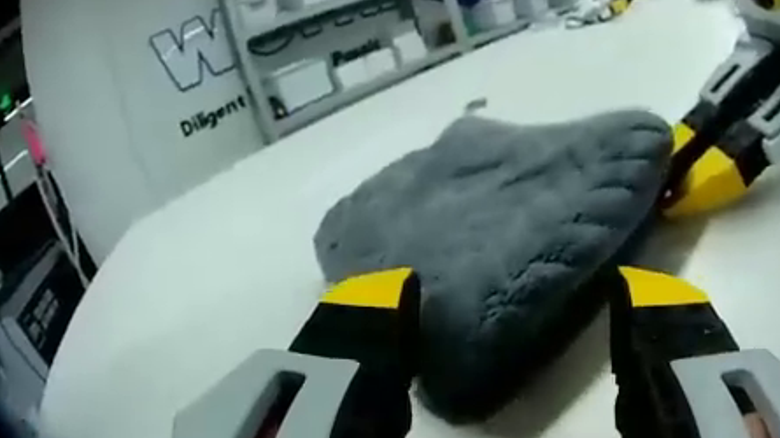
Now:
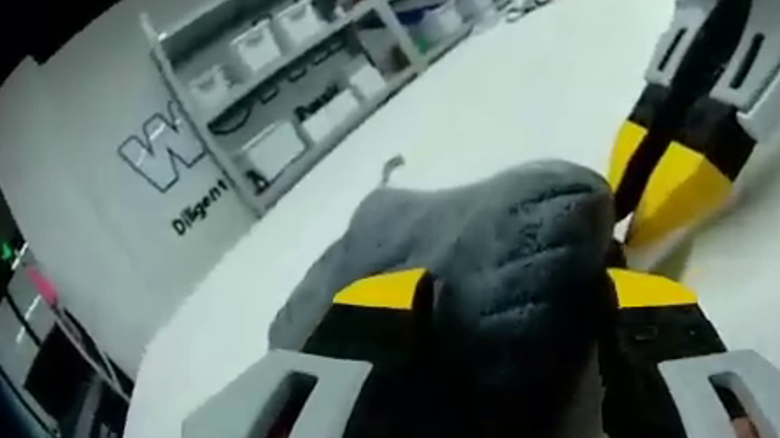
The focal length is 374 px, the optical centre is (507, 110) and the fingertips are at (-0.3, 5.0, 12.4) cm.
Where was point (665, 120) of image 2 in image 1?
[710, 130]
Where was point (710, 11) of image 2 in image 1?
[762, 57]
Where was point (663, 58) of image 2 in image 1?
[716, 84]
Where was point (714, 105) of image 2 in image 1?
[748, 129]
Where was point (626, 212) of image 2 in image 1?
[674, 180]
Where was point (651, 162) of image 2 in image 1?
[694, 156]
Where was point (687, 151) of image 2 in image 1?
[722, 156]
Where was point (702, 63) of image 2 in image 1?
[745, 96]
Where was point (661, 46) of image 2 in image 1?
[716, 74]
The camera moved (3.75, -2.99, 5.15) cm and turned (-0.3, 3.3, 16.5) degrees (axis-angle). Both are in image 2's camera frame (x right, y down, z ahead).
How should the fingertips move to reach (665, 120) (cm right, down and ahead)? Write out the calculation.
Same point in image 1: (710, 130)
Lens distortion: too large to triangulate
Depth ~ 15.7 cm
Right of the camera ~ 7.1 cm
Down from the camera ~ 0.4 cm
From the fingertips = (right, down, depth) - fingertips = (7.1, 0.4, 15.7) - (-0.3, 5.0, 12.4) = (7.4, -4.6, 3.3) cm
Between the fingers? no
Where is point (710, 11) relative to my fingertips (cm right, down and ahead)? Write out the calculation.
Same point in image 1: (762, 57)
Lens distortion: too large to triangulate
Depth ~ 15.2 cm
Right of the camera ~ 9.5 cm
Down from the camera ~ -4.7 cm
From the fingertips = (right, down, depth) - fingertips = (9.5, -4.7, 15.2) - (-0.3, 5.0, 12.4) = (9.8, -9.7, 2.8) cm
Between the fingers? no
